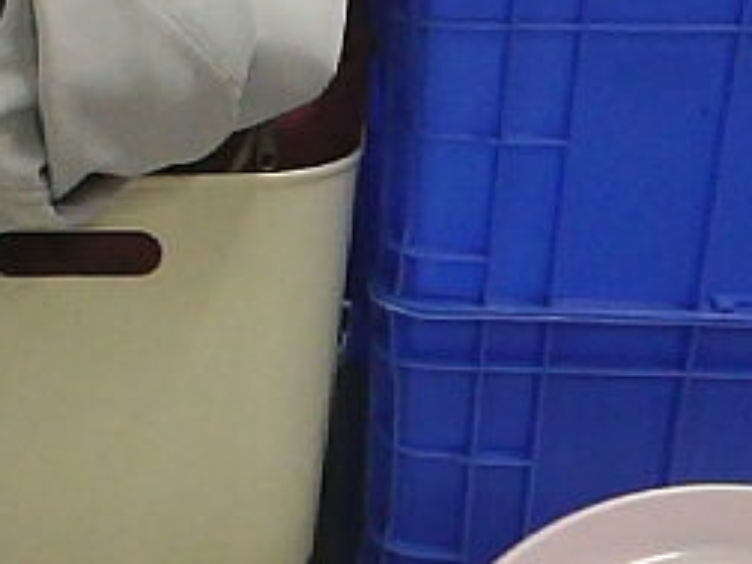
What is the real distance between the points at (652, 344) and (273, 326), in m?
0.17
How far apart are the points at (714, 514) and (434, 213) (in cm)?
26.7
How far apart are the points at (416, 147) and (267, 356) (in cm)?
11.4
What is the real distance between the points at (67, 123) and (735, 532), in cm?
26.4
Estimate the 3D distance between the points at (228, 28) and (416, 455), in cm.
25.0
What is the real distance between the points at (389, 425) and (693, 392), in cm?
14.2
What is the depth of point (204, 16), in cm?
53.5
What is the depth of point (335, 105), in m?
0.66
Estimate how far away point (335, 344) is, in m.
0.68
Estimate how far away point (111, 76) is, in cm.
52.4
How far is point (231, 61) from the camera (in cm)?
54.3
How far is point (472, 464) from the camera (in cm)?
69.8
